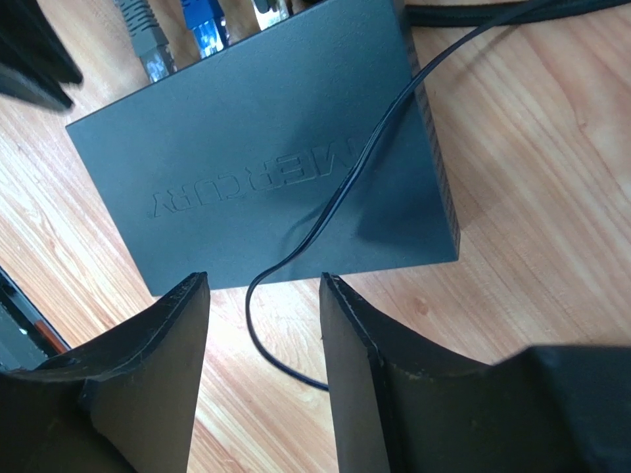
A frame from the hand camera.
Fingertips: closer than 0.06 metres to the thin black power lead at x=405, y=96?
no
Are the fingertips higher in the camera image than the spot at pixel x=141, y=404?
yes
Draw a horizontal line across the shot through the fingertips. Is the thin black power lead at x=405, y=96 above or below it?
above
